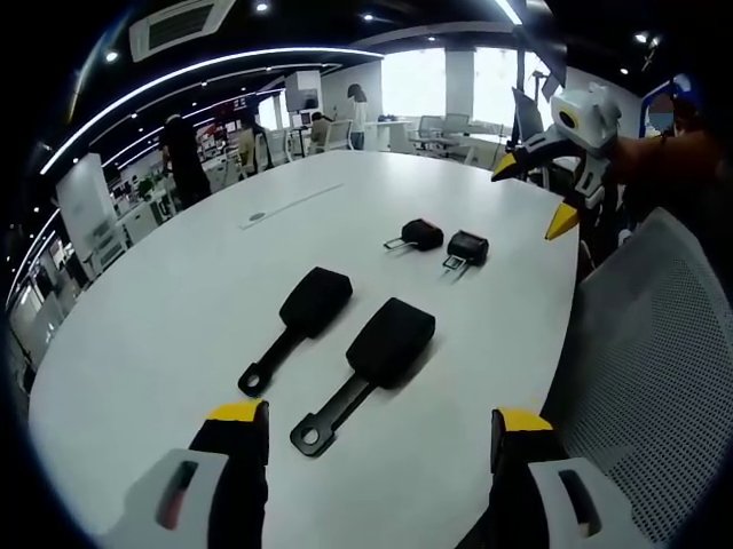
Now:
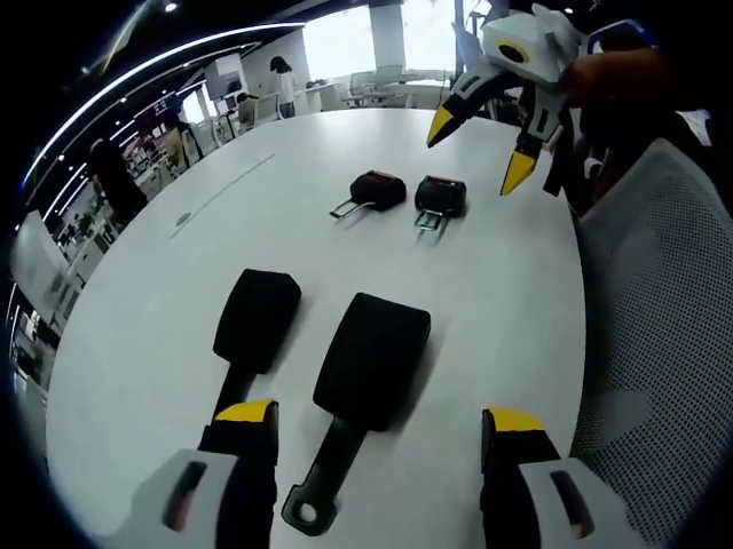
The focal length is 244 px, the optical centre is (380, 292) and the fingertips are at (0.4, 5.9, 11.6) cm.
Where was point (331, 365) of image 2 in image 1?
[364, 335]
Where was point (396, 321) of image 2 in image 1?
[412, 318]
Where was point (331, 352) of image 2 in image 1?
[366, 328]
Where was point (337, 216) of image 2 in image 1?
[388, 248]
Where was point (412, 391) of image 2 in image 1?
[412, 369]
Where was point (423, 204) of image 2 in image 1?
[452, 250]
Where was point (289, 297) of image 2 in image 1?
[343, 293]
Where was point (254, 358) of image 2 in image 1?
[307, 327]
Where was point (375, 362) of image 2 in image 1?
[393, 338]
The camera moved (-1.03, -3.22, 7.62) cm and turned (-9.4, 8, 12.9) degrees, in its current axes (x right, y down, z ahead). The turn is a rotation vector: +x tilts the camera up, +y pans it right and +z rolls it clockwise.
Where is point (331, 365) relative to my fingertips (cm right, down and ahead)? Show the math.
Same point in image 1: (364, 335)
Lens distortion: small
With the camera's turn undone = (364, 335) rotated by (9.4, -8, -12.9) degrees = (336, 301)
Disparity in y = 301 - 365 = -64 px
Pixels from centre = 301 - 292 = 9 px
Depth = (focal length * move down - pixels from centre * move ahead) / disparity = (244 * (-3.22) - 9 * 7.62) / (-64) = (-785.68 - 68.58) / (-64) = -854.26 / (-64) = 13.3 cm
Right of the camera ≈ -2.8 cm
Down from the camera ≈ 4.2 cm
From the fingertips = (right, down, depth) - fingertips = (-2.8, 4.2, 13.3) - (0.4, 5.9, 11.6) = (-3.2, -1.7, 1.7) cm
Between the fingers? no
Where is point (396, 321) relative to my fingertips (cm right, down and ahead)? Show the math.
Same point in image 1: (412, 318)
Lens distortion: small
With the camera's turn undone = (412, 318) rotated by (9.4, -8, -12.9) degrees = (378, 274)
Disparity in y = 274 - 321 = -47 px
Pixels from centre = 274 - 292 = -18 px
Depth = (focal length * move down - pixels from centre * move ahead) / disparity = (244 * (-3.22) - (-18) * 7.62) / (-47) = (-785.68 - (-137.16)) / (-47) = -648.52 / (-47) = 13.8 cm
Right of the camera = (x - centre x) * depth / focal length = (396 - 380) * 13.8 / 244 = 0.9 cm
Down from the camera = (y - centre y) * depth / focal length = (321 - 292) * 13.8 / 244 = 1.6 cm
From the fingertips = (right, down, depth) - fingertips = (0.9, 1.6, 13.8) - (0.4, 5.9, 11.6) = (0.5, -4.3, 2.2) cm
Between the fingers? no
